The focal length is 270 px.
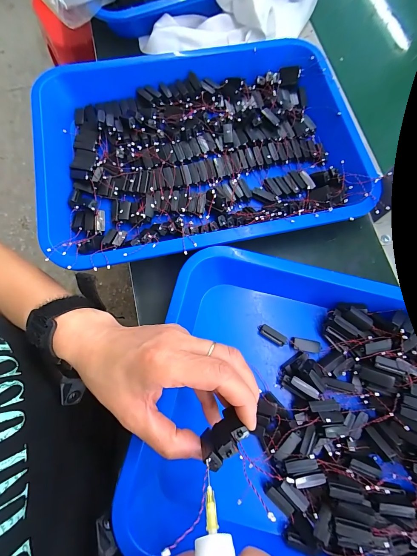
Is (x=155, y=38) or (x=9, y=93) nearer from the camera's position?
(x=155, y=38)

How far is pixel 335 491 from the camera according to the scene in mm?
225

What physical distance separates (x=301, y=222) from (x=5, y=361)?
0.295 m

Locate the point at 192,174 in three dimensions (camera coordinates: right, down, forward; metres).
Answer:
(-0.020, -0.127, 0.328)

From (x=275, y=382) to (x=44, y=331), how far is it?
221 mm

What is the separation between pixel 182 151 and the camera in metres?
0.335

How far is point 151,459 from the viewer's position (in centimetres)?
22.6

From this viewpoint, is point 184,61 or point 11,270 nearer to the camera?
point 11,270

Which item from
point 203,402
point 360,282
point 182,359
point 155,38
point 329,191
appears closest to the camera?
point 182,359

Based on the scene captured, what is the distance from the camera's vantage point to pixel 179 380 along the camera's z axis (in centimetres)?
17.1

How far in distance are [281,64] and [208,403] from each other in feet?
1.398

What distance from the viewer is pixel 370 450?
245 mm

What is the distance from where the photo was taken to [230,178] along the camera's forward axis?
1.086 feet

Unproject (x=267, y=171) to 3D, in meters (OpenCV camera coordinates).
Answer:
(0.076, -0.137, 0.345)

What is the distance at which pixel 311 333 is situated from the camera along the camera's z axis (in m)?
0.291

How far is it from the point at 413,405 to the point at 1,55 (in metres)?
1.895

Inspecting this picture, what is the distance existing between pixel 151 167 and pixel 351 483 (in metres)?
0.380

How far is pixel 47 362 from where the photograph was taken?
0.252 meters

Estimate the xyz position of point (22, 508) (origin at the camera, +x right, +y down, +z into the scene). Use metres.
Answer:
(-0.134, 0.166, 0.193)

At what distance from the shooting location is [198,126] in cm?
33.8

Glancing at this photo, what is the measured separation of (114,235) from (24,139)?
122.6 cm

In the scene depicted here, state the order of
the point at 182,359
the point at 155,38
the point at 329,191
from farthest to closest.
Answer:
the point at 155,38 → the point at 329,191 → the point at 182,359
